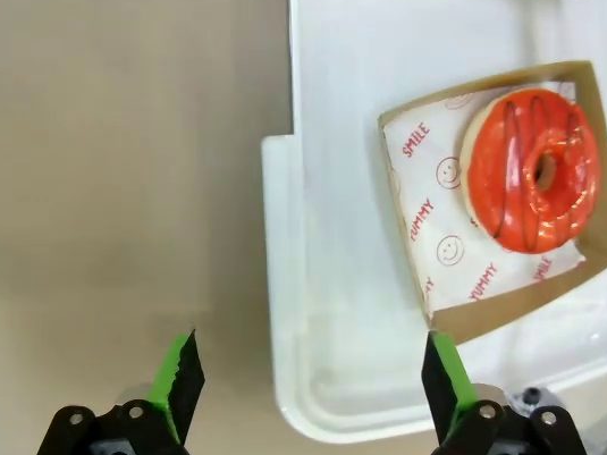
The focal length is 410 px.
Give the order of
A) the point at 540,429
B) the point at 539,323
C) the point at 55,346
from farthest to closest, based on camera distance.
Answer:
the point at 539,323, the point at 55,346, the point at 540,429

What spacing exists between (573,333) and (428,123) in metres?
0.20

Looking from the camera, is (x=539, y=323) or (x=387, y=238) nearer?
(x=387, y=238)

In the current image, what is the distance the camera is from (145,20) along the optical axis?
0.19m

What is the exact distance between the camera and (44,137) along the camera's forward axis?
194 mm

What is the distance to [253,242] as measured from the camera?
0.724 feet

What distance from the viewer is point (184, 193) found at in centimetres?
21.0

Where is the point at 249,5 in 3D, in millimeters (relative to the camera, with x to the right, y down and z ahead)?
(-29, -117, 192)

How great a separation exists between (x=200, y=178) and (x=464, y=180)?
139mm

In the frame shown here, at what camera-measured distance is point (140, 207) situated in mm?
209

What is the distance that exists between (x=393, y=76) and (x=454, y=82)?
3.7cm

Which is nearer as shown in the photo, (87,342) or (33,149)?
(33,149)

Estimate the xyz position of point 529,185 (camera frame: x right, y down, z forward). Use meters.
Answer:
(0.116, -0.022, 0.188)

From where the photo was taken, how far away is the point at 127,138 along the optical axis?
0.20m

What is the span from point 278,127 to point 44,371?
21.8cm

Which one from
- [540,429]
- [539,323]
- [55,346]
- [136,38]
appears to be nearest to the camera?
[540,429]

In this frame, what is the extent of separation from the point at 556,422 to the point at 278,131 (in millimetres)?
179

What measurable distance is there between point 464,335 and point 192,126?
0.611 ft

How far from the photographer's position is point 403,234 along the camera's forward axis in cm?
21.8

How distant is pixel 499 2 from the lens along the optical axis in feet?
0.66

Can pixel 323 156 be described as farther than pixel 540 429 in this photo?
Yes

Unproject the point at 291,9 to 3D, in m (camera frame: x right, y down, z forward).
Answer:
(-0.006, -0.101, 0.172)

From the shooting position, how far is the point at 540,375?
0.25 m
